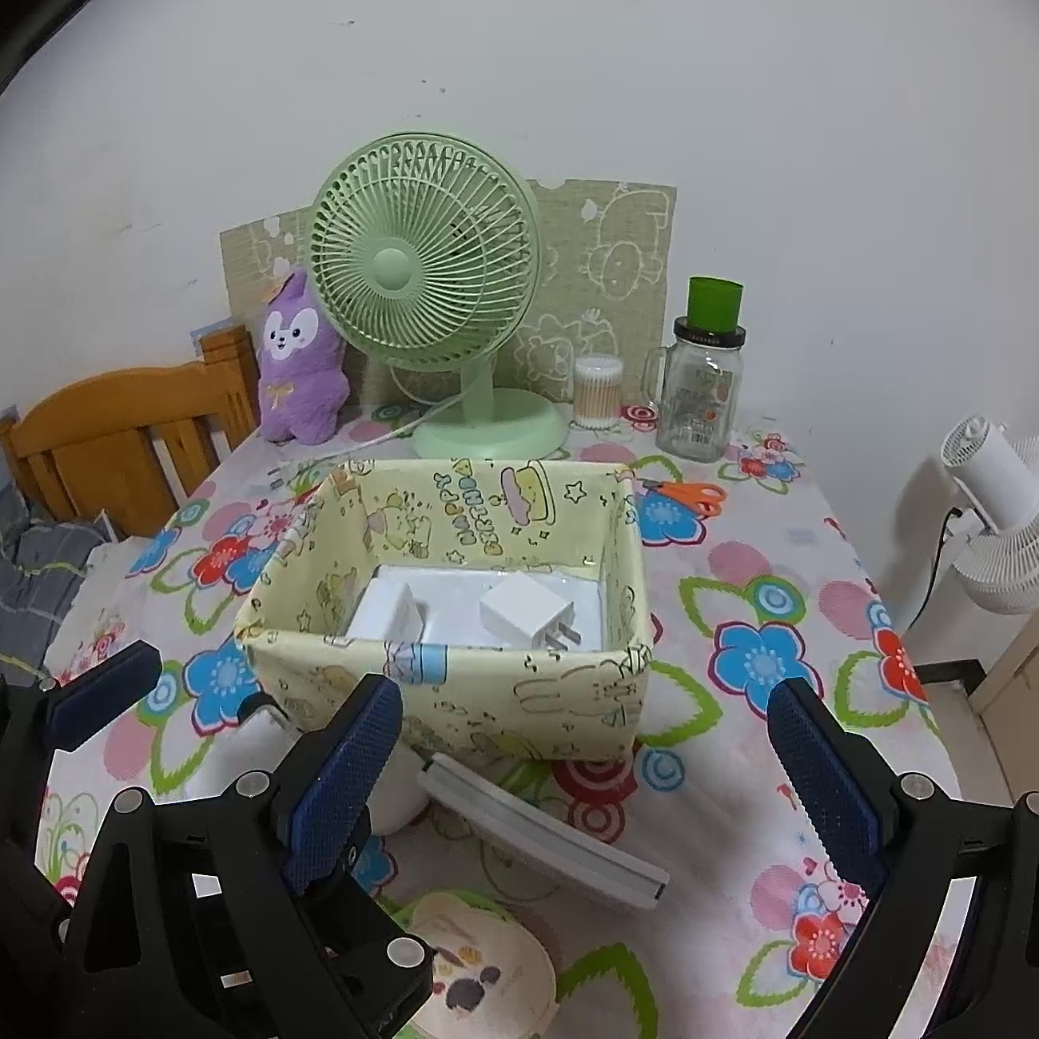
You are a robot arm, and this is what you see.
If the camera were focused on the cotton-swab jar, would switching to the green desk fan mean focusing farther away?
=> no
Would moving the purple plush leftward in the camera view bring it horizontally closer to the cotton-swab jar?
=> no
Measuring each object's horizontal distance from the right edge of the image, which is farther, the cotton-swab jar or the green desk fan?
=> the green desk fan
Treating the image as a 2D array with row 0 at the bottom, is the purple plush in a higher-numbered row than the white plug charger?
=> yes
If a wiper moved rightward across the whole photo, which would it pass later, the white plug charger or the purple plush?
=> the white plug charger
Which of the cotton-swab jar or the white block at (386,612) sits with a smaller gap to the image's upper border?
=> the cotton-swab jar
